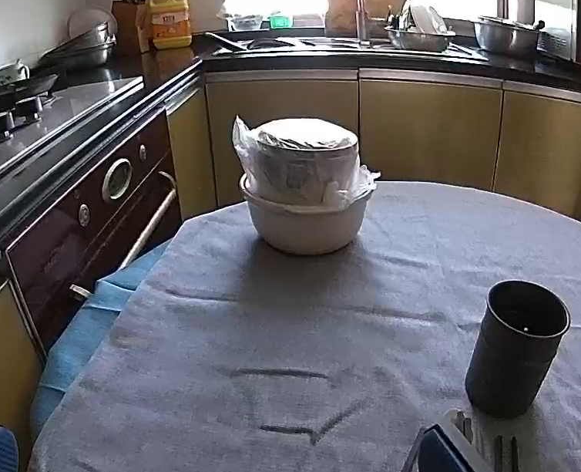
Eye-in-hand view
Query: Tell me how far into the scene the spot at pixel (340, 166) sits, measured from the camera.
Result: 0.588 m
Query: Between the spot at pixel (395, 192) and the spot at pixel (289, 448), what's closest to the camera?
Result: the spot at pixel (289, 448)
Query: Is the spot at pixel (213, 318) nearer to the camera than the spot at pixel (545, 463), or the other way round?
Result: the spot at pixel (545, 463)
Query: How much distance lies between the spot at pixel (442, 311) and the spot at pixel (213, 318), point to point?
Result: 0.268 m
Query: What is the distance between the spot at pixel (340, 166) and the spot at pixel (545, 463), measured point to point?
Result: 0.408 m
Query: How far away does the spot at pixel (382, 32) sit from the point where this was shot?
Result: 1.548 m
Query: How far does the camera sit from the spot at pixel (442, 311)?
Result: 0.535 m
Query: The spot at pixel (395, 192) from the spot at pixel (382, 32), distance?
Result: 0.973 m
